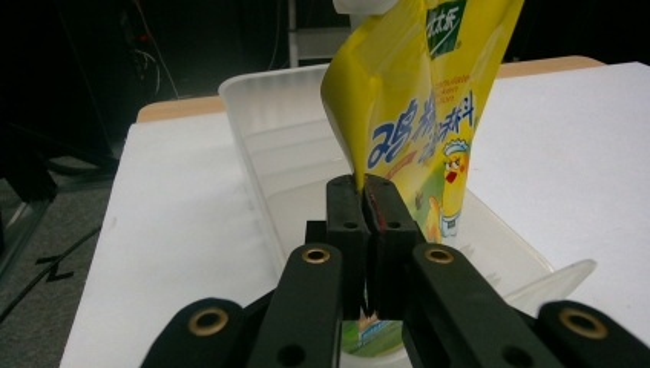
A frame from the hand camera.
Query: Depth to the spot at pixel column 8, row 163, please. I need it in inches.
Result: 41.4
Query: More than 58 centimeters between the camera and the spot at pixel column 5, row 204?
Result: yes
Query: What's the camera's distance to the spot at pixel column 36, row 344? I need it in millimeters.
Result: 821
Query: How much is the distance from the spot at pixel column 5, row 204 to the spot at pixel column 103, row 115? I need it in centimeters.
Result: 44.0
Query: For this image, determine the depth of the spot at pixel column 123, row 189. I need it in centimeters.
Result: 30.1
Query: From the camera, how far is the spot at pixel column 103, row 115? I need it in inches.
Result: 50.4
